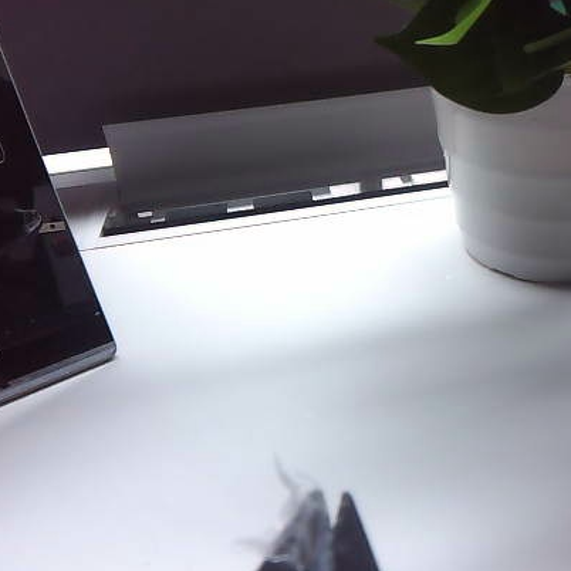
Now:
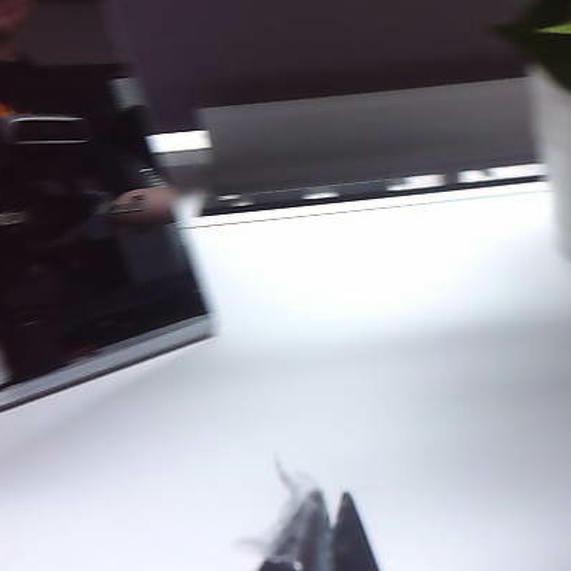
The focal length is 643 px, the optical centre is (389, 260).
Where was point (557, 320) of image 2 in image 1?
[466, 320]
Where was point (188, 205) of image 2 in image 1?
[90, 225]
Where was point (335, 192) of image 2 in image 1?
[253, 204]
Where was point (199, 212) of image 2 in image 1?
[102, 232]
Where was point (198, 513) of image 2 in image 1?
[104, 543]
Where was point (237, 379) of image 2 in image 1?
[145, 402]
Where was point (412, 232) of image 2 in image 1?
[325, 242]
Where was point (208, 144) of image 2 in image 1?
[108, 162]
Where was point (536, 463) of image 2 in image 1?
[446, 461]
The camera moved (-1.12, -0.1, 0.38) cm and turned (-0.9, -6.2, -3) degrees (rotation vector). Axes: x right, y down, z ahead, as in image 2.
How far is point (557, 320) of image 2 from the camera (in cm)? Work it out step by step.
Same point in image 1: (466, 320)
Lens distortion: small
Without the rotation = (466, 320) rotated by (0.9, 6.2, 3) degrees = (535, 317)
Disparity in x = 535 - 557 = -22 px
Pixels from centre = 535 - 389 = 146 px
Depth = (focal length · move right - pixels from centre · move ahead) / disparity = (643 · (-1.12) - 146 · 0.38) / (-22) = (-720.16 - 55.48) / (-22) = -775.64 / (-22) = 35.3 cm
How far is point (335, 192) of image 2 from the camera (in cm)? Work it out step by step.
Same point in image 1: (253, 204)
Lens distortion: small
Without the rotation = (253, 204) rotated by (0.9, 6.2, 3) degrees = (327, 190)
Disparity in x = 327 - 335 = -8 px, too small to triangulate
Estimated depth ≈ 53.6 cm
